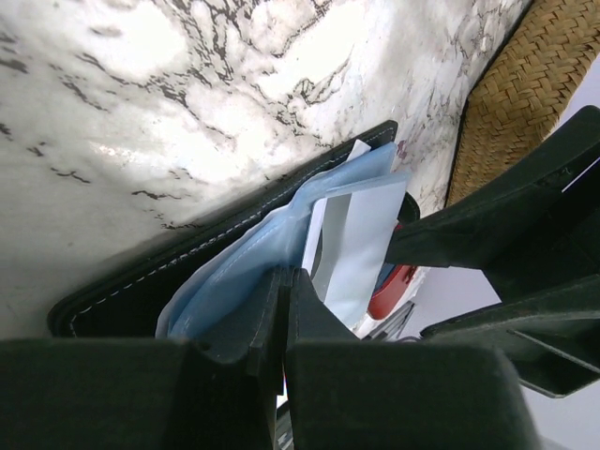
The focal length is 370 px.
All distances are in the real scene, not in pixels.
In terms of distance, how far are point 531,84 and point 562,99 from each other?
23 millimetres

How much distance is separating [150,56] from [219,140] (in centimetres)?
2.7

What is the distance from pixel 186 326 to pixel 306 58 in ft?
0.259

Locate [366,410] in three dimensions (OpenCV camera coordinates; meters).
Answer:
(0.005, 0.015, 0.030)

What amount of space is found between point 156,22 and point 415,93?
0.151m

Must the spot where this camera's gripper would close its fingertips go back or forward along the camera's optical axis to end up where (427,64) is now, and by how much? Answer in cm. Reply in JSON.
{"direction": "forward", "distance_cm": 3.0}

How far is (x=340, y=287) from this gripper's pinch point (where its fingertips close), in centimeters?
4.1

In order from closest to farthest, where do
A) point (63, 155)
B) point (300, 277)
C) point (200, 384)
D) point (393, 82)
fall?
point (200, 384)
point (63, 155)
point (300, 277)
point (393, 82)

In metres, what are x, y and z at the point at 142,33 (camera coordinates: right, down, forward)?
(-0.028, -0.034, 0.063)

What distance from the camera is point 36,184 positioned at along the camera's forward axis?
6.1 cm

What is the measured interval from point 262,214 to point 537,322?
0.391 ft

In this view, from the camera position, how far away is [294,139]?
11.8 cm

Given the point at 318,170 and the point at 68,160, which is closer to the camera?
the point at 68,160

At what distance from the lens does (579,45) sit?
10.31 inches

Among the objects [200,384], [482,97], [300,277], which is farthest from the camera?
[482,97]

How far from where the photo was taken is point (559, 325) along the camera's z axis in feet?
0.492

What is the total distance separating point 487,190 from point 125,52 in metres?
0.172

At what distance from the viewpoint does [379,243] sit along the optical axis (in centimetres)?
17.5

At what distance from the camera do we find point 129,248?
0.084 m

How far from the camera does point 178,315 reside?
0.307ft

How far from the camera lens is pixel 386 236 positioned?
175 millimetres

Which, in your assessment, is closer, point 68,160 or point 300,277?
point 68,160

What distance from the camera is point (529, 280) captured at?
0.636 feet

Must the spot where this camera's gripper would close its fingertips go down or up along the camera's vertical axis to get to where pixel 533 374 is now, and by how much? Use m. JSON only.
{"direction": "down", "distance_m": 0.048}

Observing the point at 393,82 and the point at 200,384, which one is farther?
the point at 393,82

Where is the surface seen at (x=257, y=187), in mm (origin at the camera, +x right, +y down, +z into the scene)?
(-14, -13, 114)

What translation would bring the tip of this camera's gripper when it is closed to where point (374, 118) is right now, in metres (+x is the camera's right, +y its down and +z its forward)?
(0.038, -0.067, 0.011)
